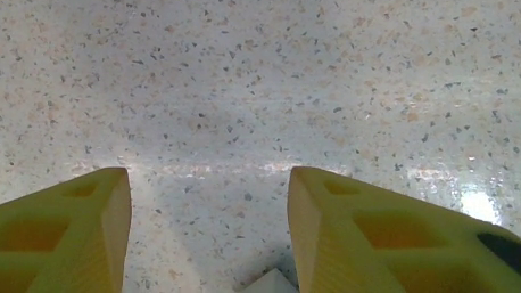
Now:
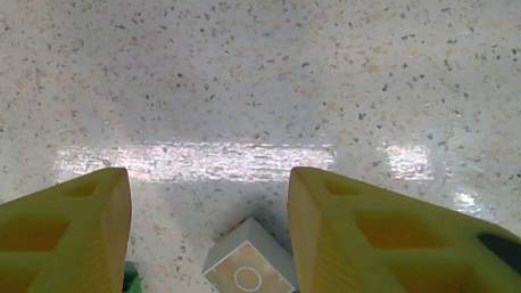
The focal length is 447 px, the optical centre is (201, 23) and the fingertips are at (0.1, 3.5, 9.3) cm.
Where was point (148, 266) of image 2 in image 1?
out of view
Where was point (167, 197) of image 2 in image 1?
[185, 242]
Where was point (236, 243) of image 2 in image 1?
out of view
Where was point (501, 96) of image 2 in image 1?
out of view
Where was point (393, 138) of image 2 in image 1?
[432, 192]
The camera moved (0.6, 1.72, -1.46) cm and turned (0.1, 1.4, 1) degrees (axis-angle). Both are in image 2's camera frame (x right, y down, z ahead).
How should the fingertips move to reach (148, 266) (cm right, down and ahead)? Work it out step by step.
In image 1: out of view, so can't triangulate
Estimated depth ≈ 24.3 cm
Right of the camera = (x − centre x) × depth ÷ focal length = (148 − 201) × 24.3 ÷ 447 = -2.9 cm
Down from the camera = (y − centre y) × depth ÷ focal length = (266 − 23) × 24.3 ÷ 447 = 13.2 cm
From the fingertips = (right, down, depth) − fingertips = (-2.9, 13.2, 24.3) − (0.1, 3.5, 9.3) = (-3.0, 9.7, 15.0) cm
Would the fingertips close on that exact spot? no
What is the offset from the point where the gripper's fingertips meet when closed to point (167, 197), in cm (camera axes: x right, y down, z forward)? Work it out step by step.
In image 1: (185, 242)
Lens distortion: small
Without the rotation = (185, 242) rotated by (-0.1, -1.4, -1) degrees = (178, 244)
Parallax in y = 244 − 197 = 47 px
Pixels from centre = 244 − 23 = 221 px
Depth = (focal length × move down − pixels from centre × move ahead) ÷ parallax = (447 × 1.72 − 221 × (-1.46)) ÷ 47 = (768.84 − (-322.66)) ÷ 47 = 1091.5 ÷ 47 = 23.2 cm
Right of the camera = (x − centre x) × depth ÷ focal length = (167 − 201) × 23.2 ÷ 447 = -1.8 cm
Down from the camera = (y − centre y) × depth ÷ focal length = (197 − 23) × 23.2 ÷ 447 = 9.0 cm
From the fingertips = (right, down, depth) − fingertips = (-1.8, 9.0, 23.2) − (0.1, 3.5, 9.3) = (-1.9, 5.5, 13.9) cm
Would the fingertips close on that exact spot? no
